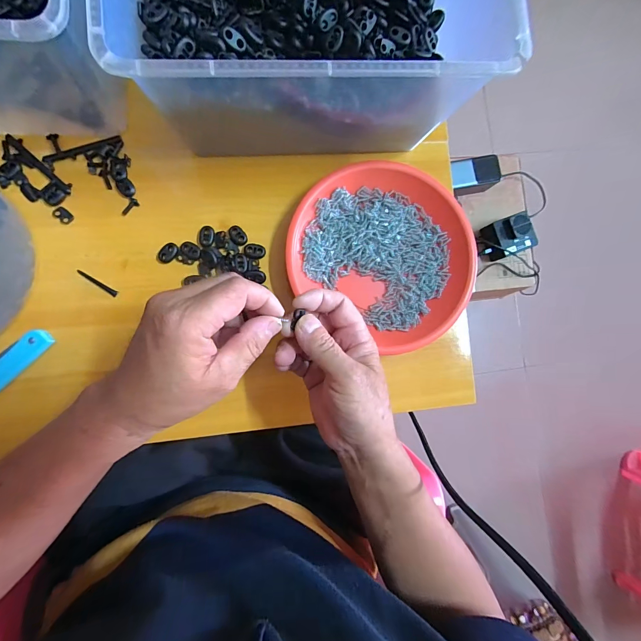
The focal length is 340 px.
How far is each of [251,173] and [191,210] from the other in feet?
0.250

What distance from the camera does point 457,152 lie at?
40.61 inches

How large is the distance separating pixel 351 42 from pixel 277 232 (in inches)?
7.08

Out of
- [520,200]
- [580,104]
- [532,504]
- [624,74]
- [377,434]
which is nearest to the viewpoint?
[377,434]

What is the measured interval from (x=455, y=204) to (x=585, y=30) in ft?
5.848

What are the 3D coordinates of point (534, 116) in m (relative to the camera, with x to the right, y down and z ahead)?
(1.107, -1.055, 1.741)

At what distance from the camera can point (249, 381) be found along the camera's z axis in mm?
351

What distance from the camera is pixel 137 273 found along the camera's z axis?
33.9 cm

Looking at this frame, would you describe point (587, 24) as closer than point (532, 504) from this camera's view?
No

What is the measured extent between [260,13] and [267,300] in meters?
0.284

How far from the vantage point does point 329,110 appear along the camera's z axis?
286mm

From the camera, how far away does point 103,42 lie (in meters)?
0.211

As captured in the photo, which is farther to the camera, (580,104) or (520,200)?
(580,104)

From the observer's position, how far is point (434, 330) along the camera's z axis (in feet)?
1.129

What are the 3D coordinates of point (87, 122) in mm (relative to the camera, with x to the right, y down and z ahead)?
(-236, -200, 340)

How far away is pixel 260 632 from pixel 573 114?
2176 millimetres

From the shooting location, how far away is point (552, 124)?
168.7 centimetres

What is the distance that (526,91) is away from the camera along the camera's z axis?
170.9 centimetres

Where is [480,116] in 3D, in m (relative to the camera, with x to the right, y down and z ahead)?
(0.452, -0.577, 0.952)

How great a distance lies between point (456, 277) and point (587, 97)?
182.0cm

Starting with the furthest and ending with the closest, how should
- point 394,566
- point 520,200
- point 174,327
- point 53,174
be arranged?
point 520,200
point 53,174
point 394,566
point 174,327

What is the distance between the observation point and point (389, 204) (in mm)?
359

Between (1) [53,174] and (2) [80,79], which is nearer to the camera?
(2) [80,79]
